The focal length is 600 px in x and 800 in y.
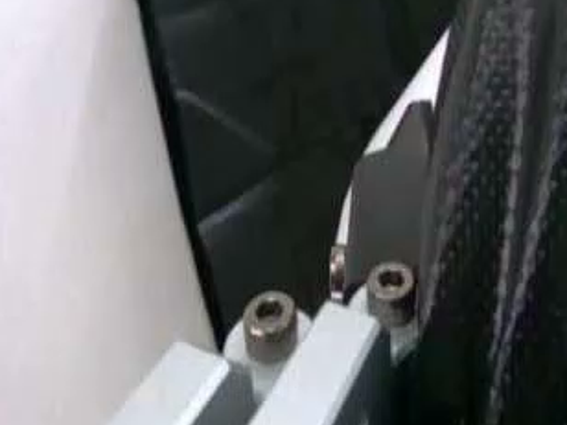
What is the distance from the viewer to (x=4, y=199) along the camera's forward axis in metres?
0.376

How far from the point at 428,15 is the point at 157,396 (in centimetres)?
42.9

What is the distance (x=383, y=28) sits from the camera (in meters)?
0.455

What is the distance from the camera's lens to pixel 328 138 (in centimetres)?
44.3

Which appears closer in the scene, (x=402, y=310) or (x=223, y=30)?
(x=402, y=310)

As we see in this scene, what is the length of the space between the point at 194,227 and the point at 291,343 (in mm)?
308

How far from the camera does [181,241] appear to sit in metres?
0.429

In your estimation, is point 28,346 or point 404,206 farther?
point 28,346

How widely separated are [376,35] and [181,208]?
0.174 m

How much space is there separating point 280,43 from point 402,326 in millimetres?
337

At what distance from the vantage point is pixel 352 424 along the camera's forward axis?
80 millimetres

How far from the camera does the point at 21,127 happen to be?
1.234 ft

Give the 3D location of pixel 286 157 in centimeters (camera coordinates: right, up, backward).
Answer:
(0.3, 2.9, -42.3)

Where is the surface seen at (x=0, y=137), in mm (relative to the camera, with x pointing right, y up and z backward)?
(-160, 34, -372)

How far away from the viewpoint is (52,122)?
1.259 feet

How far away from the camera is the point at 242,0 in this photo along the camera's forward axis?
1.302 feet

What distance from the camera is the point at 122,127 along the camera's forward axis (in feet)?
1.322

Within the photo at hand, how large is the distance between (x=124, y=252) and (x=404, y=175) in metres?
0.316

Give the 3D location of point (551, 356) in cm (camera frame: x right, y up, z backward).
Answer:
(3.7, -1.5, -7.9)

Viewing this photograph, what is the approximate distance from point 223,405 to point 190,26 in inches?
12.34

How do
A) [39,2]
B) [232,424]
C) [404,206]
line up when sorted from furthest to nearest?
1. [39,2]
2. [404,206]
3. [232,424]

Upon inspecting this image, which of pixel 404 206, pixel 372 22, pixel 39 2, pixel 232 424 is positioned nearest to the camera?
pixel 232 424

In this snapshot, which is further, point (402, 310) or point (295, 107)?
point (295, 107)
